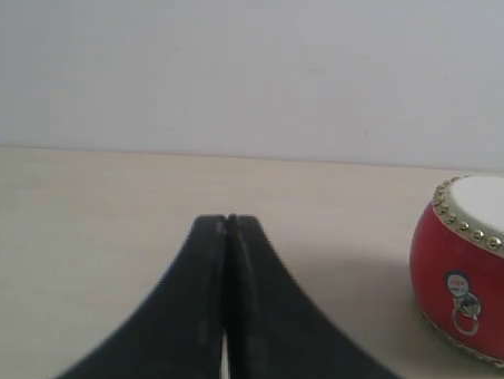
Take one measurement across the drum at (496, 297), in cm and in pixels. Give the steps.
Real size ≈ 14.4 cm
Endpoints: (496, 177), (496, 365)
Size in the image = 365 − 177 = 188 px
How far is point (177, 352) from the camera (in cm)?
6.8
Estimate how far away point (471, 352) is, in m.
0.41
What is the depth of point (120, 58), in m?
0.66
